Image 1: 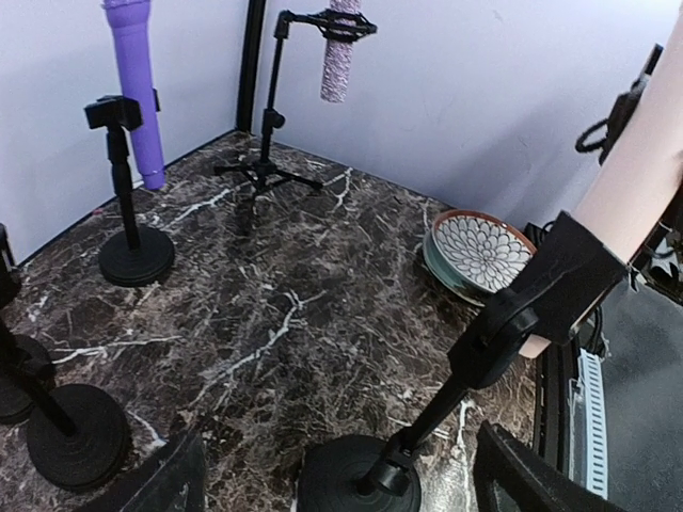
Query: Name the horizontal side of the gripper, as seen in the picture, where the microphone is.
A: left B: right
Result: A
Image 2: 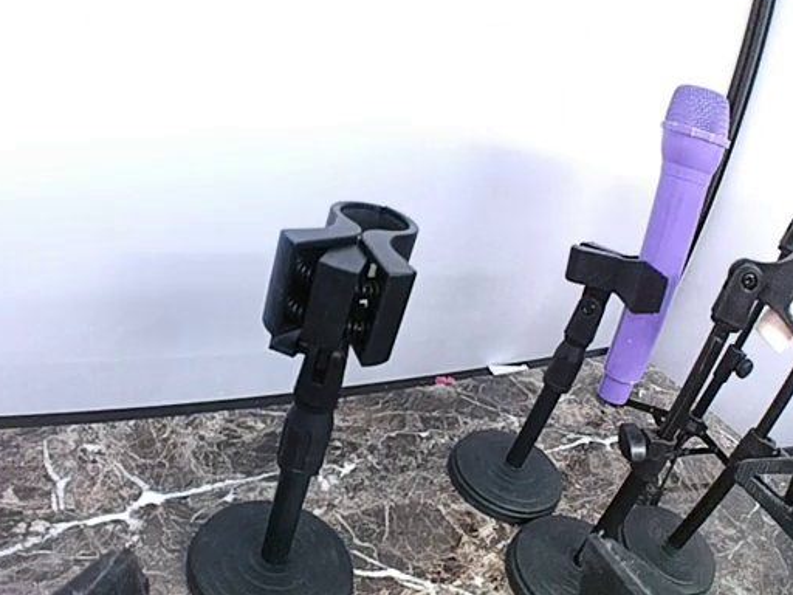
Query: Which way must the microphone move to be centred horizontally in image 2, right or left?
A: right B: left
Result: B
